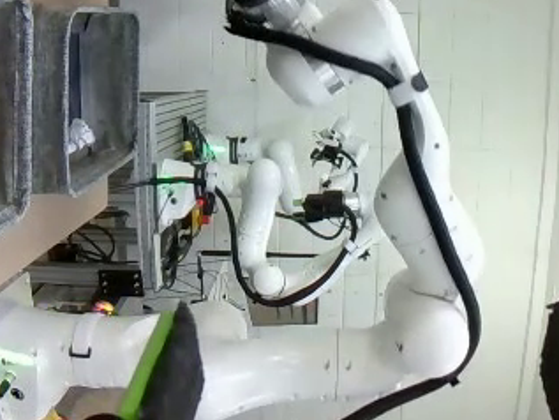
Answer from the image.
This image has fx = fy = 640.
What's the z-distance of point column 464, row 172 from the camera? The camera is 3553 mm from point column 464, row 172.
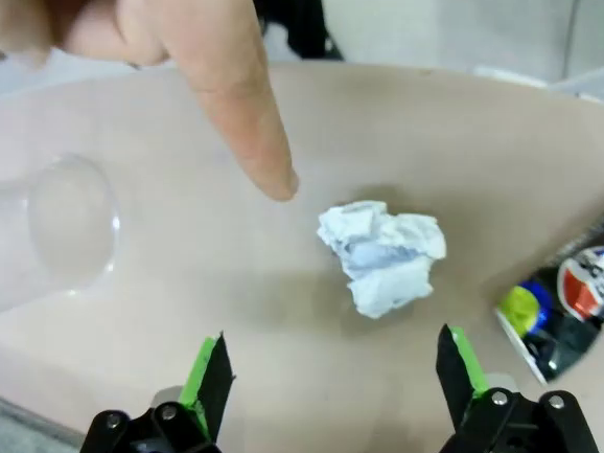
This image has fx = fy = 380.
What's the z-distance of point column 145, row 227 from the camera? The camera is 207 mm from point column 145, row 227.
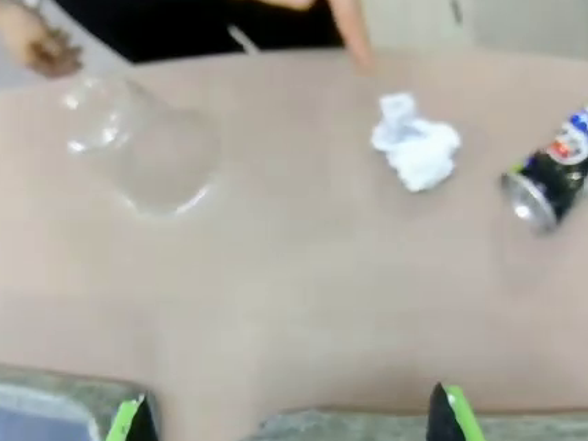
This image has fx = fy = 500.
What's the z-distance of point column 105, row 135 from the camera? The camera is 298 mm from point column 105, row 135.
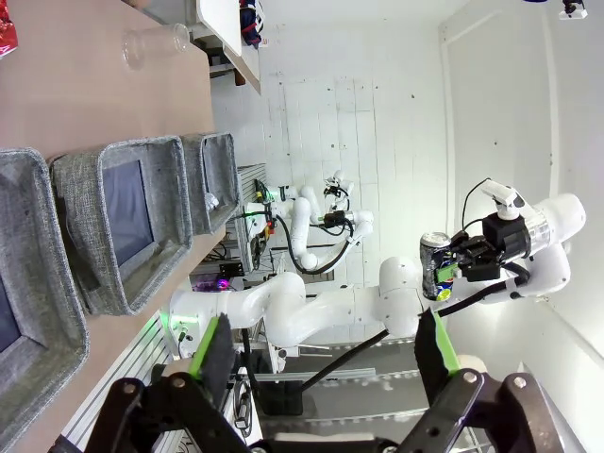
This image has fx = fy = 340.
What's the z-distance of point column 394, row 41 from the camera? The camera is 3074 mm from point column 394, row 41.
